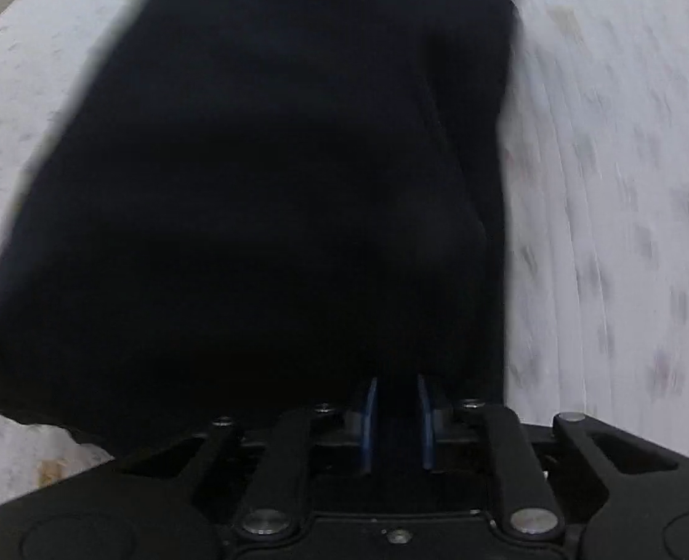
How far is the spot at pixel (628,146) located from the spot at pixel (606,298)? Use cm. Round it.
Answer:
~11 cm
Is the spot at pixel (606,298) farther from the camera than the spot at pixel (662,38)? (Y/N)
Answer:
N.
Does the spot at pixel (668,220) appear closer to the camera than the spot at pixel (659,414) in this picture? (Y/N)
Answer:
N.
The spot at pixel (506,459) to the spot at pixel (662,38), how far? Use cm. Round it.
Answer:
Roughly 41 cm in a straight line.
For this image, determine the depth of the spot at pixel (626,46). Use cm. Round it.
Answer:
Somewhere near 29 cm.
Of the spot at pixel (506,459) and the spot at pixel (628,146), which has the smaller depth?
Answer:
That's the spot at pixel (506,459).
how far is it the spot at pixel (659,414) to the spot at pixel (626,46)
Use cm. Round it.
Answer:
Around 29 cm.
